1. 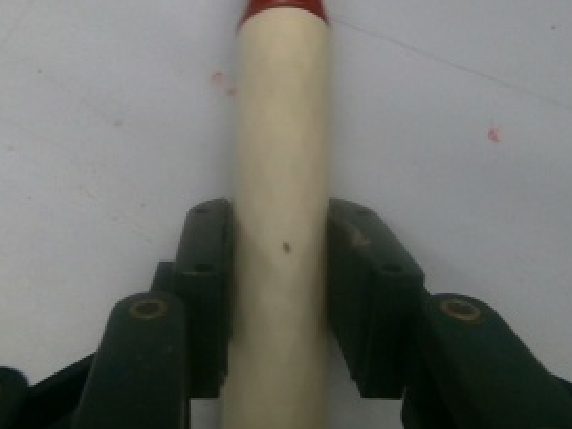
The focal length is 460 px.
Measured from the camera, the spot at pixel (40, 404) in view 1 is 62 mm away.
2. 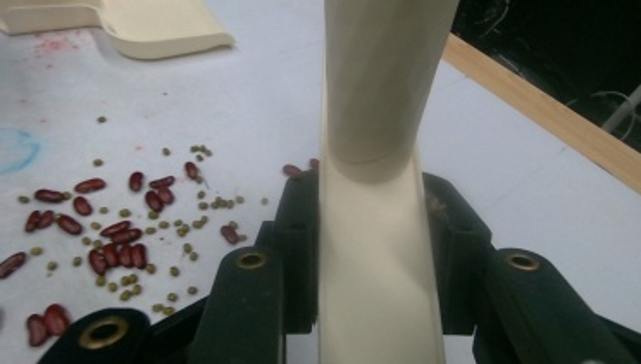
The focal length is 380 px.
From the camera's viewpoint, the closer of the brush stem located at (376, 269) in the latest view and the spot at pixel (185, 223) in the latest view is the brush stem located at (376, 269) in the latest view.
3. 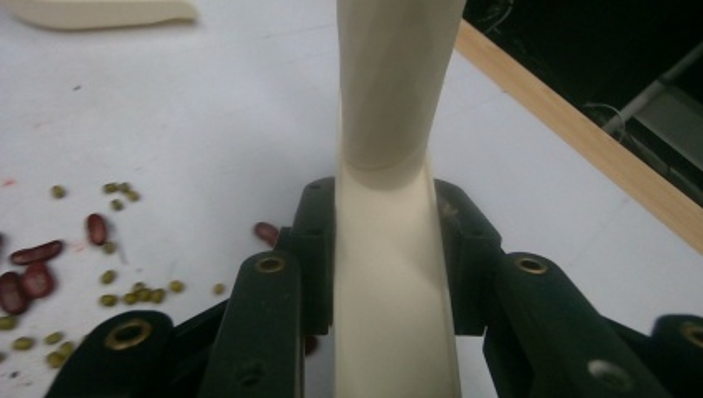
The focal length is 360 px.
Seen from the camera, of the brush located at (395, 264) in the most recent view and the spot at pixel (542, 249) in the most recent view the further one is the spot at pixel (542, 249) in the most recent view.
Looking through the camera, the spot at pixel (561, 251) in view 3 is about 208 mm away.
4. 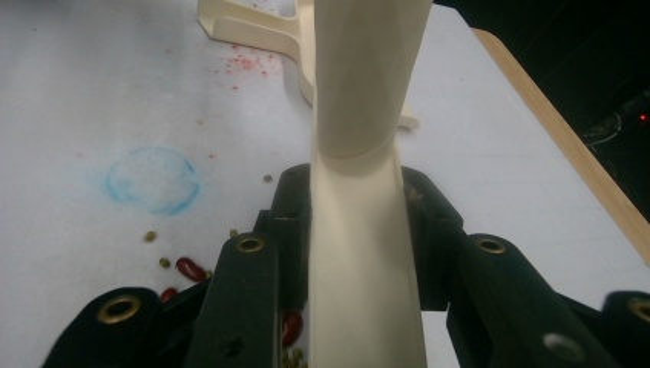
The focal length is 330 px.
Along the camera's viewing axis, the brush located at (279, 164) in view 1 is 93 mm out.
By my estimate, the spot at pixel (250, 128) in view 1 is 96 mm from the camera.
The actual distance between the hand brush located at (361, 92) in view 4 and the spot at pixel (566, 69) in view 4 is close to 1404 mm.
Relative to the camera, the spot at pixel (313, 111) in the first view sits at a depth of 97 mm.
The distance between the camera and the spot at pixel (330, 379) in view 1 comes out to 98 mm.
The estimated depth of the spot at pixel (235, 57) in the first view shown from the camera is 128 mm.
